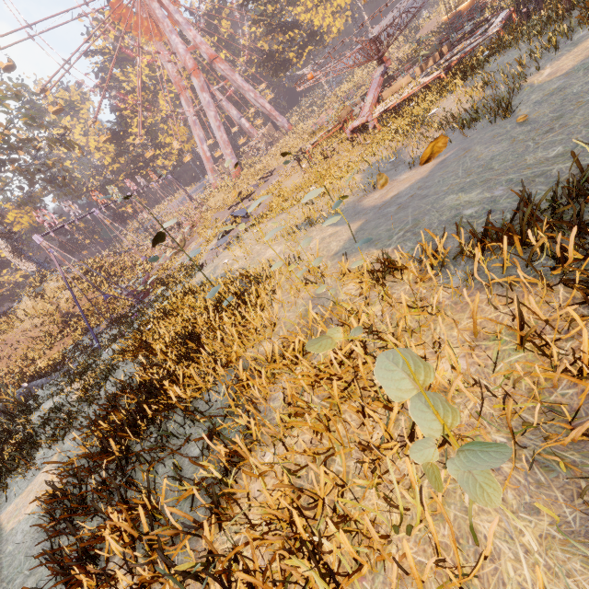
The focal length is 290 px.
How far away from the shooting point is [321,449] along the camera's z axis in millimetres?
2502

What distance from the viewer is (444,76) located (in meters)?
12.7

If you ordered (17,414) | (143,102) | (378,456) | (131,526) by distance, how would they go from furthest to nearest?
(143,102), (17,414), (131,526), (378,456)

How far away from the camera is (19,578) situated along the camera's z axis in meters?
3.91

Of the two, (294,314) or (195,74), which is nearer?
(294,314)

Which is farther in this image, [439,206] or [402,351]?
[439,206]

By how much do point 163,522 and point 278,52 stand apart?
5281 centimetres

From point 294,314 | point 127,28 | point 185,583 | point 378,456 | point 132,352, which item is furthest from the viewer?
point 127,28

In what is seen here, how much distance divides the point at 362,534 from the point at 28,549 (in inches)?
209

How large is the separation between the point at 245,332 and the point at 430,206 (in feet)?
12.5

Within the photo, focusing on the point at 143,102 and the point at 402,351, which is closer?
the point at 402,351

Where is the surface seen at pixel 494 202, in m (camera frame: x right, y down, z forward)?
(2.71, -1.25, 3.98)

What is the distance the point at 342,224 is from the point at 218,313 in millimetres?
3599

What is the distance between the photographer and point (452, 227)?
409cm

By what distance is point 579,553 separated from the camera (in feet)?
4.75

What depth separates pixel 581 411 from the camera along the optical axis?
1831 millimetres

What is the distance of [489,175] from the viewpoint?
4.67 m

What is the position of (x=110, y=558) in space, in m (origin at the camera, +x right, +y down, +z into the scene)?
(-2.05, 2.94, 3.28)

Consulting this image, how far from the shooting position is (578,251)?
251 centimetres

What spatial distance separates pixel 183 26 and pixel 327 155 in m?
45.4

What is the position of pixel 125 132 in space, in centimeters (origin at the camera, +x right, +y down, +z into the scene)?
(-2908, -2797, 5072)

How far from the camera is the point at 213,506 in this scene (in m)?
2.92

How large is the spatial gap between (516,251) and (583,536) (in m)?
2.46
